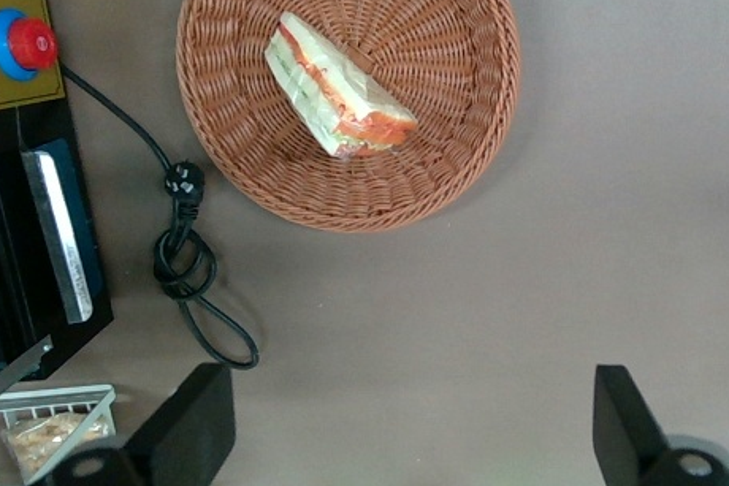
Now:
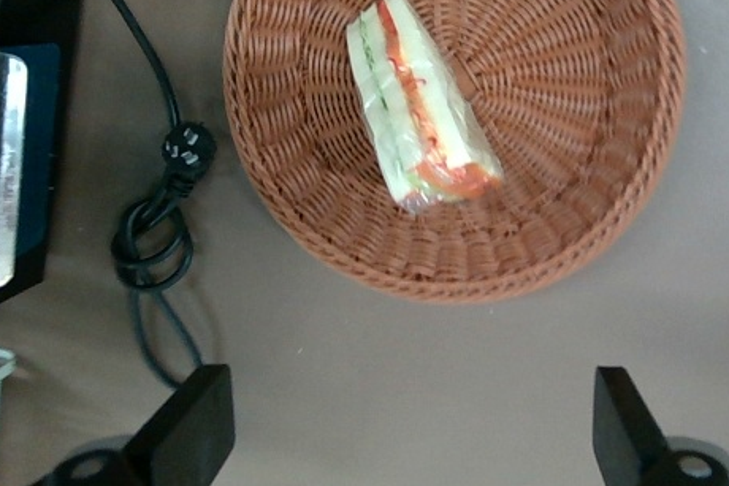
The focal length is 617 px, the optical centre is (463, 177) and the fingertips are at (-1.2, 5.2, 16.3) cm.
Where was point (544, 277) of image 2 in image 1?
[467, 180]
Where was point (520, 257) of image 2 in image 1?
[447, 172]
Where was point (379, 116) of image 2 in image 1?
[303, 103]
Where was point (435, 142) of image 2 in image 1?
[345, 107]
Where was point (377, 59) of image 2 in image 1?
[291, 66]
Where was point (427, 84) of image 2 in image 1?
[328, 70]
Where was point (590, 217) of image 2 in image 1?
[485, 125]
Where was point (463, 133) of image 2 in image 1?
[362, 94]
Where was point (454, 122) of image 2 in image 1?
[352, 89]
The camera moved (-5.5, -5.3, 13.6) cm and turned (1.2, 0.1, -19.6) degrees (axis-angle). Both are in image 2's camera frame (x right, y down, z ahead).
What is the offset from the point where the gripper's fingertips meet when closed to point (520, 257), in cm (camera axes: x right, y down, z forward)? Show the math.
In image 1: (447, 172)
Lens distortion: small
With the camera's turn undone = (447, 172) rotated by (-1.2, -0.1, 19.6) degrees = (446, 179)
Disparity in y = 179 - 257 = -78 px
Pixels from centre = 179 - 177 = 2 px
Depth = (focal length * move down - pixels from centre * move ahead) / disparity = (617 * (-5.3) - 2 * 13.6) / (-78) = (-3270.1 - 27.2) / (-78) = -3297.3 / (-78) = 42.3 cm
Right of the camera = (x - centre x) * depth / focal length = (520 - 463) * 42.3 / 617 = 3.9 cm
Down from the camera = (y - centre y) * depth / focal length = (257 - 177) * 42.3 / 617 = 5.5 cm
From the fingertips = (right, down, depth) - fingertips = (3.9, 5.5, 42.3) - (-1.2, 5.2, 16.3) = (5.1, 0.3, 26.0) cm
Between the fingers? no
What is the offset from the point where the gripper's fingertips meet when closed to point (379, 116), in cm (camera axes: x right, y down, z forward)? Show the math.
In image 1: (303, 103)
Lens distortion: small
With the camera's turn undone = (303, 103) rotated by (-1.2, -0.1, 19.6) degrees = (334, 66)
Disparity in y = 66 - 116 = -50 px
Pixels from centre = 66 - 177 = -111 px
Depth = (focal length * move down - pixels from centre * move ahead) / disparity = (617 * (-5.3) - (-111) * 13.6) / (-50) = (-3270.1 - (-1509.6)) / (-50) = -1760.5 / (-50) = 35.2 cm
Right of the camera = (x - centre x) * depth / focal length = (379 - 463) * 35.2 / 617 = -4.8 cm
Down from the camera = (y - centre y) * depth / focal length = (116 - 177) * 35.2 / 617 = -3.5 cm
From the fingertips = (right, down, depth) - fingertips = (-4.8, -3.5, 35.2) - (-1.2, 5.2, 16.3) = (-3.6, -8.7, 18.9) cm
Between the fingers? no
